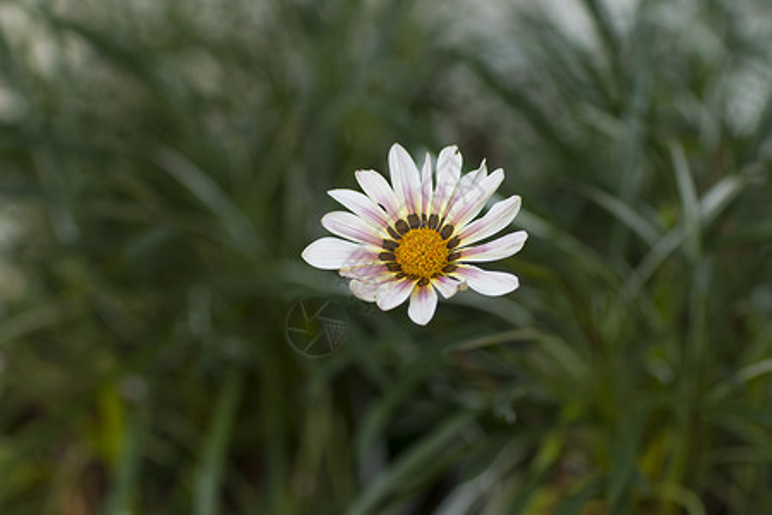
straight-line distance the flower disc florets at x=422, y=253 to the white petal at x=337, y=254 (cm):
3.0
the white petal at x=337, y=254 distance from lens (cm):
39.3
the white flower at x=419, y=234 camera distance (cm):
38.6
camera range to the flower disc florets (cm):
38.2
real distance pixel x=369, y=248 to the white flower at x=419, y=234 (cm):
1.9
measured depth of pixel x=349, y=263 (cm):
39.1
